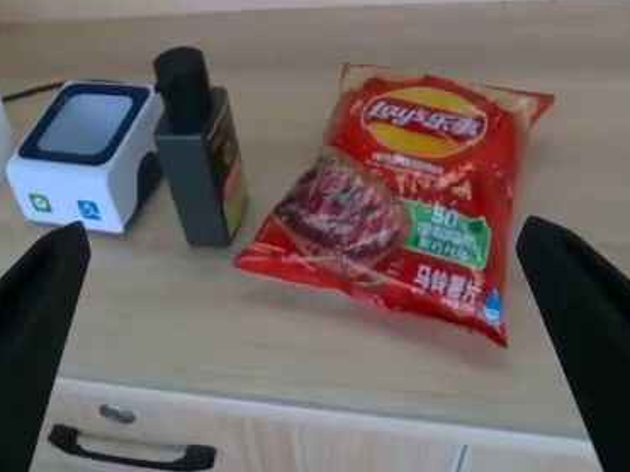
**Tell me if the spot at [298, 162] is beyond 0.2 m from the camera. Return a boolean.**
true

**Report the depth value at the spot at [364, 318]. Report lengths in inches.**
14.0 in

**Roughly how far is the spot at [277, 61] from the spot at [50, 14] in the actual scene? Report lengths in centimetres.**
33.9 cm

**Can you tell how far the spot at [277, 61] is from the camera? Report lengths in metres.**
0.587 m

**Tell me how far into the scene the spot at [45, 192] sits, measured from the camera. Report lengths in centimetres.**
39.9 cm

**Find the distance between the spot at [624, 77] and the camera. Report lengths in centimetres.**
53.9 cm

